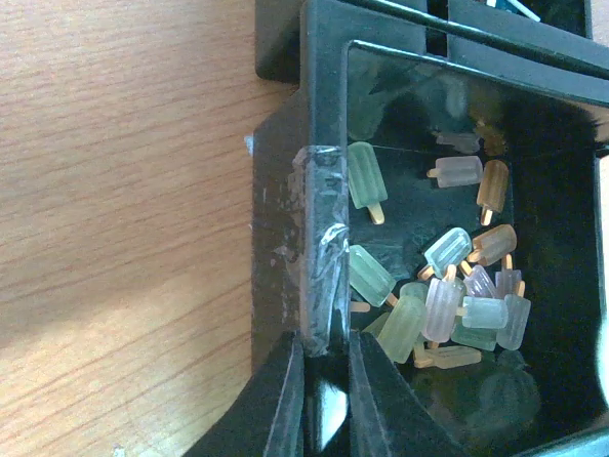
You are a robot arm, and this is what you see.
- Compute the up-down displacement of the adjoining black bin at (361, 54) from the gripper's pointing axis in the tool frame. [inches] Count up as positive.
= 2.6
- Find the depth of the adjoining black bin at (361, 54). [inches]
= 3.8
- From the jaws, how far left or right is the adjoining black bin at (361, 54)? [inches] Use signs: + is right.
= 0.3
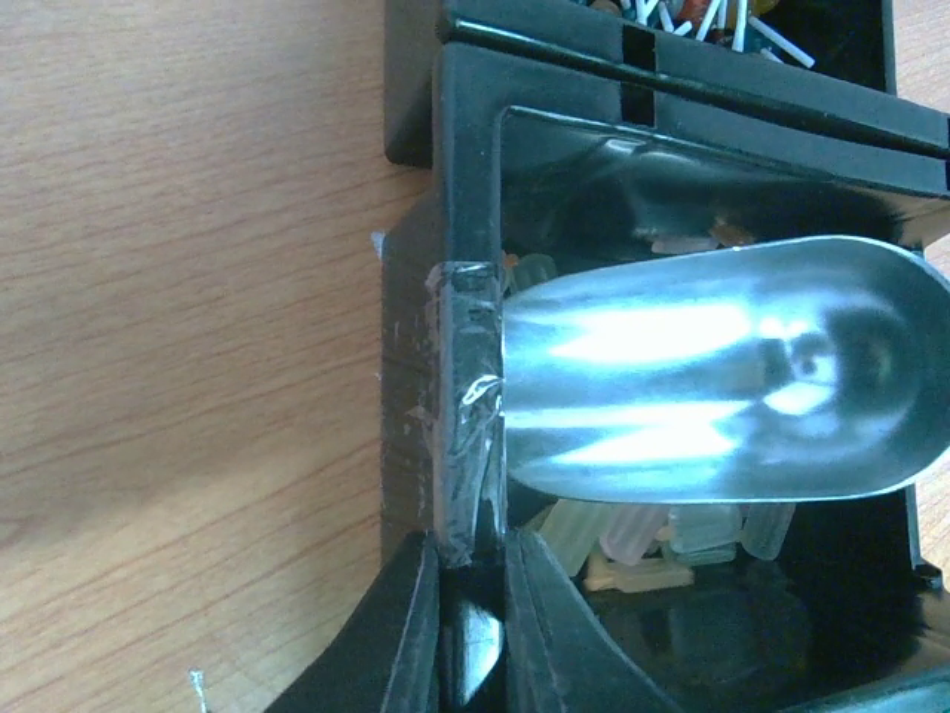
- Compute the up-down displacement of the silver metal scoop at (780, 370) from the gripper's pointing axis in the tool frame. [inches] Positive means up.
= 0.5
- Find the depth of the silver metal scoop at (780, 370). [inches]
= 5.3
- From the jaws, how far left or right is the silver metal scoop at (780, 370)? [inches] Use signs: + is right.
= 2.8
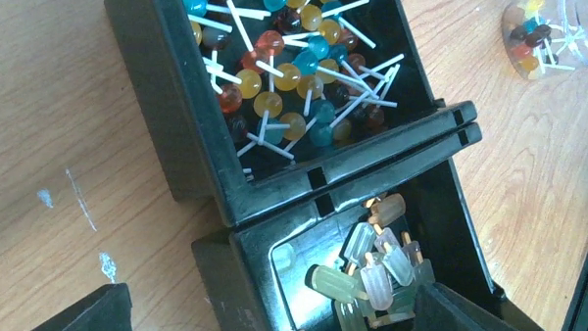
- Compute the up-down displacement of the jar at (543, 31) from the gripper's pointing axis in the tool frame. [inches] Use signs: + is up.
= 1.6
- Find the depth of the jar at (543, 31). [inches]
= 13.6
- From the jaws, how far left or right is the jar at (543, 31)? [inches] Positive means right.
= 9.7
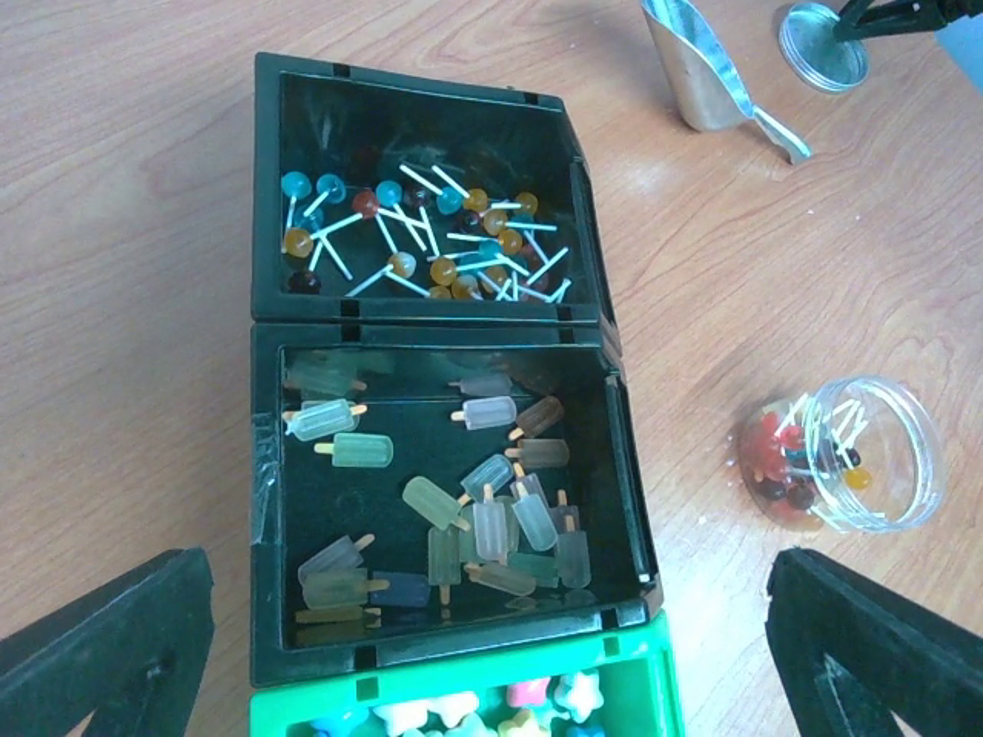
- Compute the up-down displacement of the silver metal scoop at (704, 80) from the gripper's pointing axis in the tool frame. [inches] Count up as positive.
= 3.2
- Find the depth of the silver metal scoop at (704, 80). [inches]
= 15.1
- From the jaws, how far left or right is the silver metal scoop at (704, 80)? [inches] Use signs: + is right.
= 5.4
